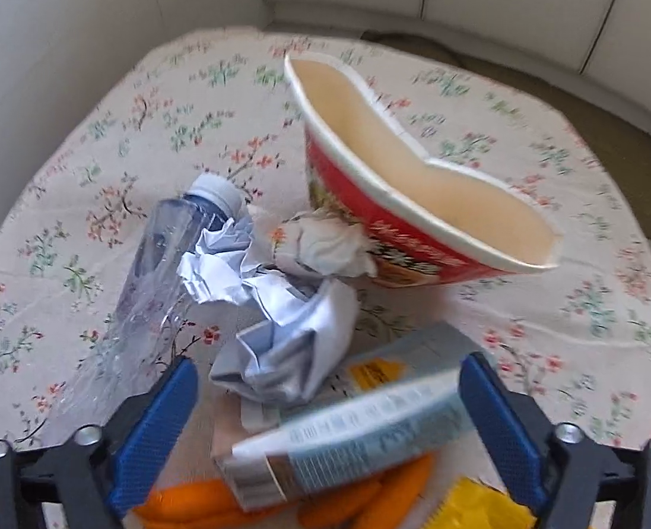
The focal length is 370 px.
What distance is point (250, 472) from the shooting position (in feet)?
0.391

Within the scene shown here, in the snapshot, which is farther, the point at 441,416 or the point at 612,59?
the point at 612,59

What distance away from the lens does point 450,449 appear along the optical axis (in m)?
0.164

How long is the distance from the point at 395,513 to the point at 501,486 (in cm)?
6.3

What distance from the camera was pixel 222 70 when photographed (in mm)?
291

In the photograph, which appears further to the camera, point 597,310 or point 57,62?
point 57,62

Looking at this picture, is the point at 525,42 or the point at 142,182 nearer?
the point at 142,182

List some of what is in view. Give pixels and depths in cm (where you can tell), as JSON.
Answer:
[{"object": "crushed clear bottle", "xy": [158, 274]}, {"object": "red noodle bowl", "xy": [412, 179], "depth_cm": 12.9}, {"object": "grey-blue carton", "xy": [365, 423], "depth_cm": 12.5}]

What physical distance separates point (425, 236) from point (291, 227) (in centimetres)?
5.0

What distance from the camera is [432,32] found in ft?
2.352

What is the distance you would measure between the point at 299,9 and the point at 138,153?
77.1 centimetres

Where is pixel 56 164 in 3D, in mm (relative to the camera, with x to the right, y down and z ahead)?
(-250, -92, 263)

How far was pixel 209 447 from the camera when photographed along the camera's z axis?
0.167 meters

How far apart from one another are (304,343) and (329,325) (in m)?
0.011

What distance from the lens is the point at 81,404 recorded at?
0.571ft

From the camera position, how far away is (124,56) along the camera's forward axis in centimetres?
45.1

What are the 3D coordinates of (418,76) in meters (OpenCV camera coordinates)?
(0.079, -0.160, 0.276)

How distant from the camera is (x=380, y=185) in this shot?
0.381ft
